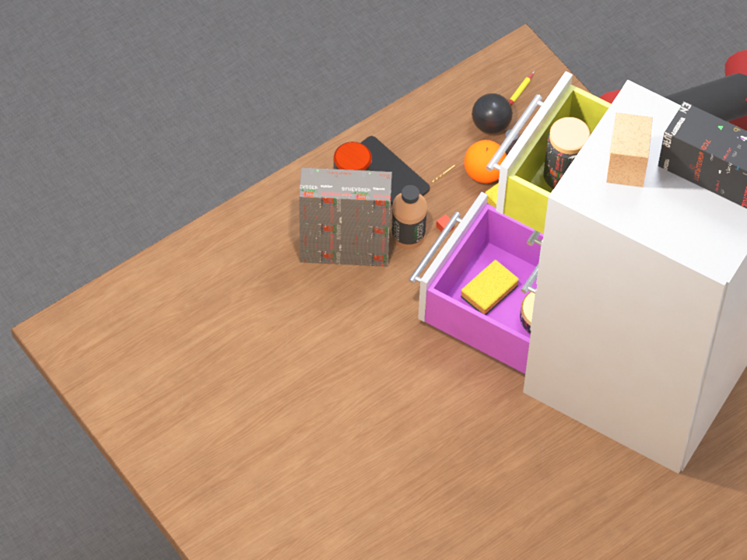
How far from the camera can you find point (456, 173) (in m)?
4.87

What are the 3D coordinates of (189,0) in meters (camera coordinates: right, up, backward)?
(-0.414, 0.629, -6.188)

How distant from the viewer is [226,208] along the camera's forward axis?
4.82 metres

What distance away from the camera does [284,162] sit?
5.96 metres

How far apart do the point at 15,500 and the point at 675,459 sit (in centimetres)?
158.0

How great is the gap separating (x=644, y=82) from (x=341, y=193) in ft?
5.45

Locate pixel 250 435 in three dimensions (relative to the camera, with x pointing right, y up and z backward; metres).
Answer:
(-0.206, -0.260, -4.589)

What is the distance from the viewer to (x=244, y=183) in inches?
233.64

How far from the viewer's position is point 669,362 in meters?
4.30

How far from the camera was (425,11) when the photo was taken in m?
6.18

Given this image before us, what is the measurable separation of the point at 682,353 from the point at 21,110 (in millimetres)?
2215

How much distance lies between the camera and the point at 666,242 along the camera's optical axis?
13.405 feet

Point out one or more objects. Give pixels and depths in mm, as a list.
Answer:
- pen (520,89): 4954 mm
- bottle (408,218): 4702 mm

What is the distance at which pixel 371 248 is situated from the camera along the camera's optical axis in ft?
15.47

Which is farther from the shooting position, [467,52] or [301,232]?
[467,52]

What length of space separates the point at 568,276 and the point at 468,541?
51.0 cm

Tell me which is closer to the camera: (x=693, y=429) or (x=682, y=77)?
(x=693, y=429)

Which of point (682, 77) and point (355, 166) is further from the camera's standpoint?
point (682, 77)
